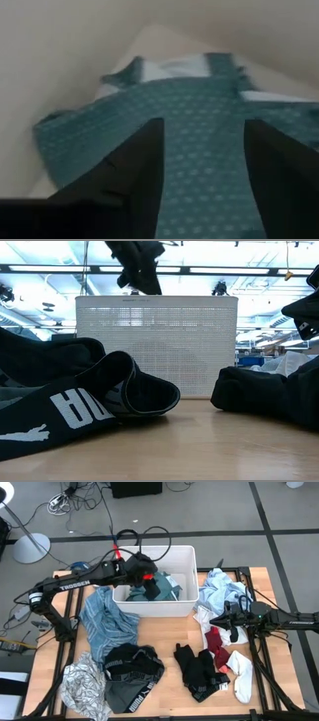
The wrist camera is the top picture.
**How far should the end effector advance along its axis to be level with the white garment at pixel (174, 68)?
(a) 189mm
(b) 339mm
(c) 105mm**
(a) 189mm

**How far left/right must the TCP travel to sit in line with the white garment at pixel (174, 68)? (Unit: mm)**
Left: 13mm.

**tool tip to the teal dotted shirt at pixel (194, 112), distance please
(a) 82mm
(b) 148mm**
(b) 148mm

